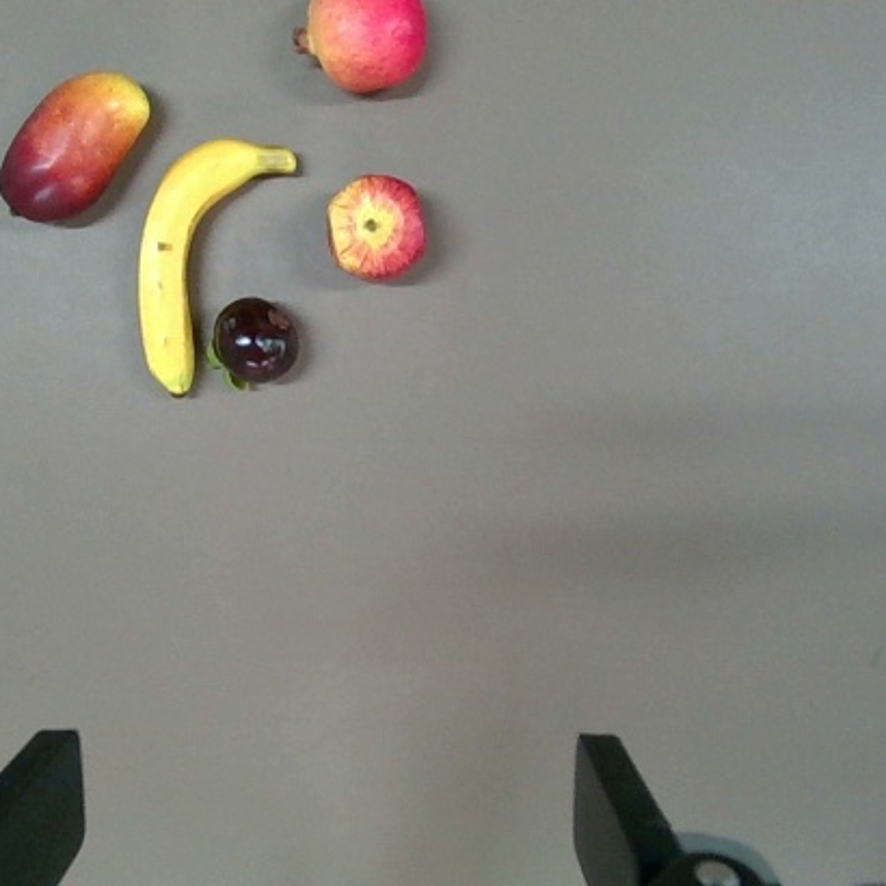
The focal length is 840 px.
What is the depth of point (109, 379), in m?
0.634
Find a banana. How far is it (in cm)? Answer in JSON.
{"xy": [208, 171], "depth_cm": 57.7}
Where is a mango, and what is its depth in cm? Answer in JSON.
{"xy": [63, 158], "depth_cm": 55.8}
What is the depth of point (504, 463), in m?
0.633
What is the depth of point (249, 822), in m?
0.690
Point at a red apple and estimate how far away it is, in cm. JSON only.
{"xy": [377, 225], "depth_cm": 54.7}
